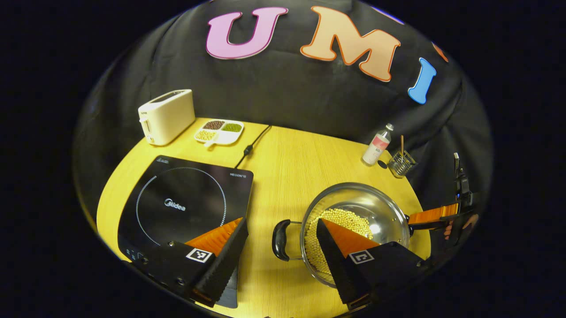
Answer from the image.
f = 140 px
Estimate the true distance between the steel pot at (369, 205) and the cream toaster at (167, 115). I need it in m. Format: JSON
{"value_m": 0.641}
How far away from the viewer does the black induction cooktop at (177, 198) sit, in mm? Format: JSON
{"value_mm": 204}
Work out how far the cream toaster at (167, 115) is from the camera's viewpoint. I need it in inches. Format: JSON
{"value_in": 12.0}
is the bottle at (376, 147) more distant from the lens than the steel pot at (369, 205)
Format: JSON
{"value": true}
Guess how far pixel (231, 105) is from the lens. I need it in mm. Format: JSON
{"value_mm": 488}
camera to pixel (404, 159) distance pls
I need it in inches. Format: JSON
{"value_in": 17.1}
